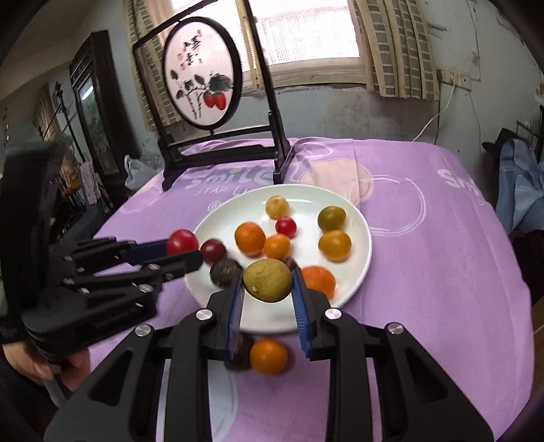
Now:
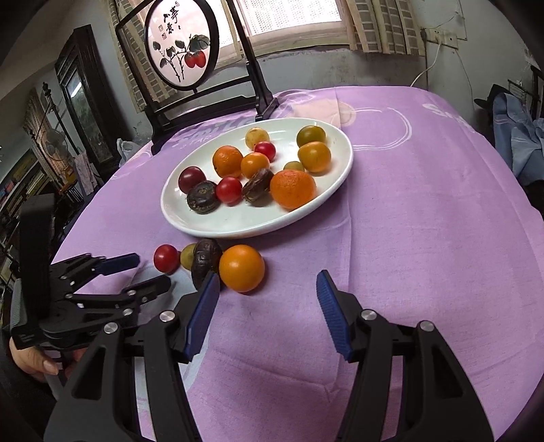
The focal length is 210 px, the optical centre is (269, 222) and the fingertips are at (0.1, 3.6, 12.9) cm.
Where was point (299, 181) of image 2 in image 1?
[322, 282]
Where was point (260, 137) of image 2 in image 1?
[281, 209]
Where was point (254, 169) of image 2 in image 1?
[276, 253]
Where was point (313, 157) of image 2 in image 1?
[334, 246]
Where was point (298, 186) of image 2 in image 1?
[321, 287]
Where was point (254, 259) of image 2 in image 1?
[279, 353]
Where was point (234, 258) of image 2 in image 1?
[262, 351]
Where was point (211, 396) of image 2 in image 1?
out of view
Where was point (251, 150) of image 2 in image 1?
[271, 222]
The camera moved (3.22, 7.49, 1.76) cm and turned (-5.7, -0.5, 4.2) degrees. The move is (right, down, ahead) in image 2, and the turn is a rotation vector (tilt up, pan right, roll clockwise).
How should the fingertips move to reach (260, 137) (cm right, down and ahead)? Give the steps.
Match in image 1: (281, 209)
Lens distortion: too large to triangulate
Estimated depth: about 30.2 cm
Right of the camera: about -1.4 cm
Down from the camera: about -12.9 cm
Offset = (right, down, depth) - fingertips = (-1.4, -12.9, 30.2) - (0.1, 3.6, 12.9) = (-1.5, -16.5, 17.3) cm
Between the fingers? no
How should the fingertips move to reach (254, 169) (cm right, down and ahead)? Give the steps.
Match in image 1: (276, 253)
Lens distortion: small
With the camera's turn undone = (276, 253) rotated by (5.7, 0.5, -4.2) degrees = (279, 231)
Disparity in y = 231 - 169 = 62 px
Pixels from centre = 231 - 222 = 9 px
Depth = (focal length * move down - pixels from centre * move ahead) / disparity = (210 * 7.49 - 9 * 1.76) / 62 = (1572.9 - 15.84) / 62 = 1557.06 / 62 = 25.1 cm
Right of the camera: about -1.9 cm
Down from the camera: about -6.5 cm
Offset = (right, down, depth) - fingertips = (-1.9, -6.5, 25.1) - (0.1, 3.6, 12.9) = (-2.0, -10.1, 12.2) cm
Between the fingers? no
